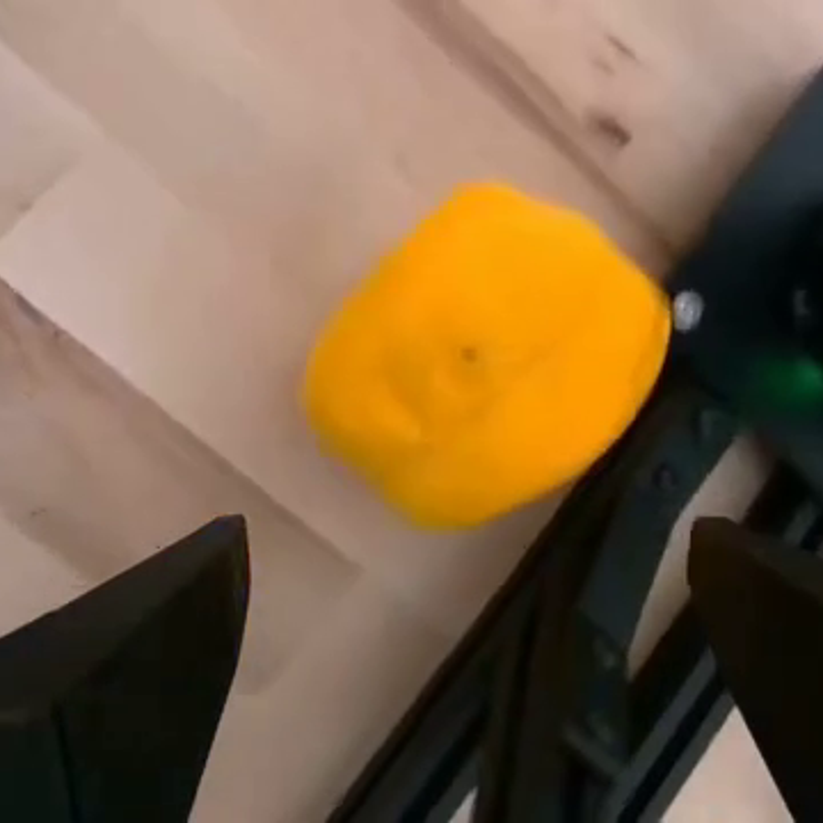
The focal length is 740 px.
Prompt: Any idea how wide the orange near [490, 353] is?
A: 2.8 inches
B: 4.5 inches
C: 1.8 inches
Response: A

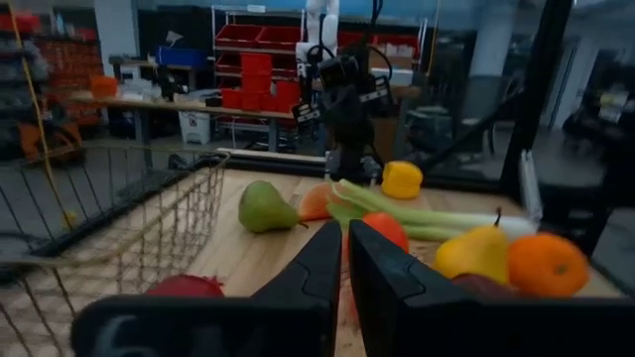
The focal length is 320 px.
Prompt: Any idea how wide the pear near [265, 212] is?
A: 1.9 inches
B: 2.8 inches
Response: B

